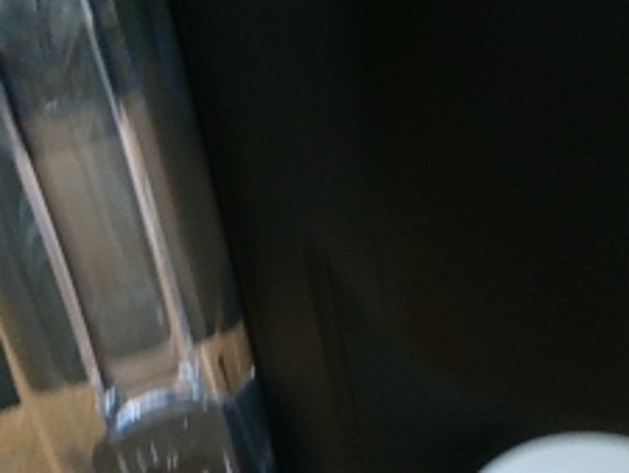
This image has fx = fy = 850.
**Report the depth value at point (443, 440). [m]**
0.241 m, roughly.

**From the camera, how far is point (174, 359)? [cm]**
Looks like 23.3 cm.

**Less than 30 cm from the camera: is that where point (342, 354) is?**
Yes.

